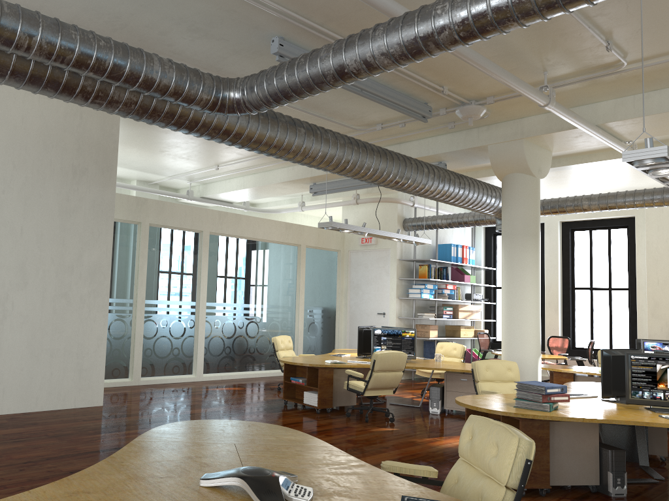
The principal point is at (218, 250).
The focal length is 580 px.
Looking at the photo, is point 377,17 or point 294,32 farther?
point 294,32

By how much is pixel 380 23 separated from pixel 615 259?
18.8m

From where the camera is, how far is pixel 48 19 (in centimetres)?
430

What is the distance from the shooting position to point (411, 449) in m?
6.69

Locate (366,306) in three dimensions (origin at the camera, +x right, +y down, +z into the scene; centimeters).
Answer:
(357, 137, 1404)

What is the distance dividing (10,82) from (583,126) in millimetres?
6820

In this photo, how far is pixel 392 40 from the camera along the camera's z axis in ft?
13.3

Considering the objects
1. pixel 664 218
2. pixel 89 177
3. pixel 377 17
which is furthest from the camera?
pixel 664 218

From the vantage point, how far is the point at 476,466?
322 cm

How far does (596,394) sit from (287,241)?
24.6ft

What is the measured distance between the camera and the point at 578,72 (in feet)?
22.0

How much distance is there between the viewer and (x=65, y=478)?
275 cm

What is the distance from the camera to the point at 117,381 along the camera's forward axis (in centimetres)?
1048

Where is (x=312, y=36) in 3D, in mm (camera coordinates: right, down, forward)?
(988, -2260, 6102)

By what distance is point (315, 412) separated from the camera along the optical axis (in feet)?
28.7

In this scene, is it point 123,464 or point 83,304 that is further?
point 83,304

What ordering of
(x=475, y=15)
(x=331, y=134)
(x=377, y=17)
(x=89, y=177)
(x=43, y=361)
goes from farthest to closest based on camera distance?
(x=89, y=177), (x=43, y=361), (x=331, y=134), (x=377, y=17), (x=475, y=15)

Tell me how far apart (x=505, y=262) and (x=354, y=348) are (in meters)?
6.04

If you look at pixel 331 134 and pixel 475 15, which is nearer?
pixel 475 15

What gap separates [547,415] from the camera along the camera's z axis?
201 inches

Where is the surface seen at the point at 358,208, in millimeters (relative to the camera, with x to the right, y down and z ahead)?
(3496, -1051, 14444)

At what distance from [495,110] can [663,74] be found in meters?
1.90

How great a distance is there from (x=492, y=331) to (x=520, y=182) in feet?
26.7
